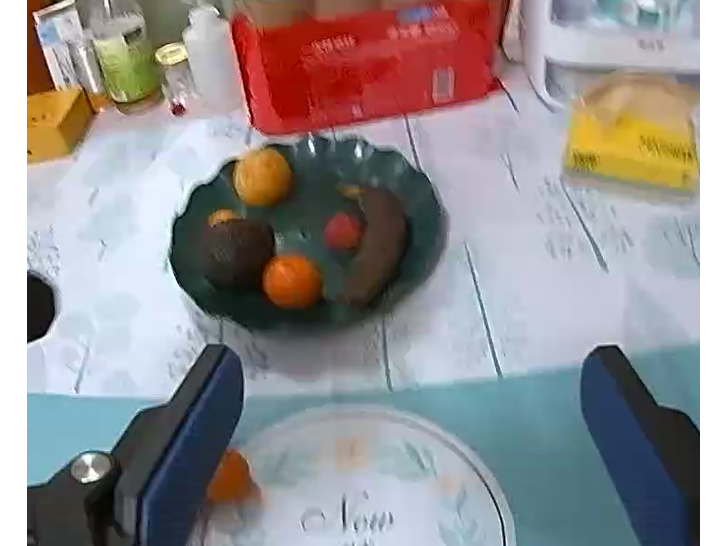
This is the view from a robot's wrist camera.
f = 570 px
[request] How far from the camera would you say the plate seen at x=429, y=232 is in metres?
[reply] 0.469 meters
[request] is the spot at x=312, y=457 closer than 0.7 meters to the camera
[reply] Yep
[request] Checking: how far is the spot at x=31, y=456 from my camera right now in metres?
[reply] 0.374 meters
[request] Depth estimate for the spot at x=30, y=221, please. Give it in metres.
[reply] 0.560 meters
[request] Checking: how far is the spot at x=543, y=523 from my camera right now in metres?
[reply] 0.322 meters
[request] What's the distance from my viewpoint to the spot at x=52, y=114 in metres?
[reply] 0.621 meters
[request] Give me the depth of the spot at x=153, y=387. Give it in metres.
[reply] 0.414 meters
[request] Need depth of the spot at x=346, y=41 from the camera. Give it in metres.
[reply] 0.521 meters
